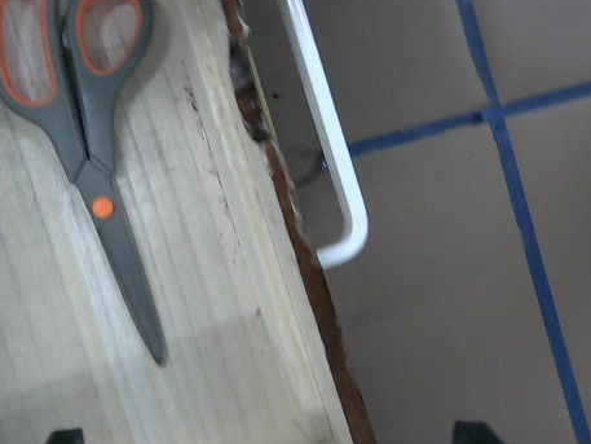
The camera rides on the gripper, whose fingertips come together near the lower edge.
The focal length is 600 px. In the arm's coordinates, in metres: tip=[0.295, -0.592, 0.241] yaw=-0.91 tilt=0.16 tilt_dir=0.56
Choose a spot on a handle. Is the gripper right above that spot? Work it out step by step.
Handle: pixel (290, 12)
Going straight down, the gripper lands at: (241, 355)
Gap right in the picture ≈ 0.024 m
Gap up in the picture ≈ 0.155 m
Picture right, in the arm's axes = (cos(yaw), sin(yaw)) = (cos(-0.91), sin(-0.91)) = (0.614, -0.790)
Picture up, in the arm's axes = (-sin(yaw), cos(yaw)) = (0.790, 0.614)
Move = gap right × picture right + gap up × picture up = 0.024 × (0.614, -0.790) + 0.155 × (0.790, 0.614) = (0.137, 0.076) m
New position = tip + move = (0.295, -0.592) + (0.137, 0.076) = (0.432, -0.516) m
Length of the move = √(0.137² + 0.076²) = 0.157 m
Lined up (within 0.02 m)? 0.157 ≥ 0.02, so no
